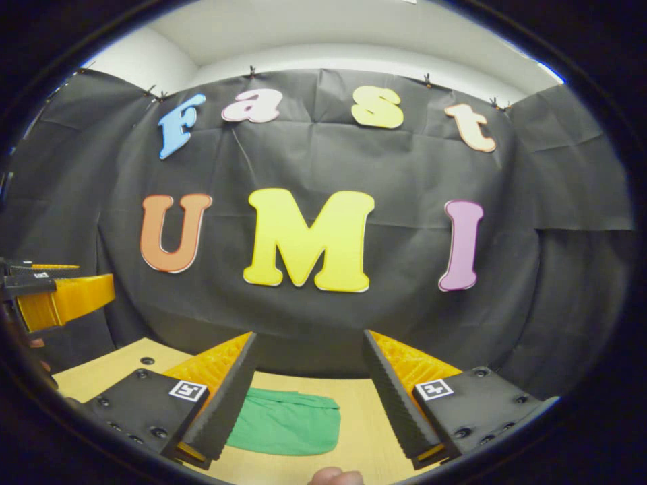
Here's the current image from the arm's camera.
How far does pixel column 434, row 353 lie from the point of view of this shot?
approximately 558 millimeters
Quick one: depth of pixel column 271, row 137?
approximately 612 millimeters
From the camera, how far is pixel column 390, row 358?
approximately 99 millimeters
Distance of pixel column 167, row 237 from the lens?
approximately 574 millimeters
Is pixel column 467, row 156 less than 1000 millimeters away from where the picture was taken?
yes
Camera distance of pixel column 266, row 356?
approximately 560 millimeters
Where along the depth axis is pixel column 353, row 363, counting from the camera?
approximately 561 millimeters
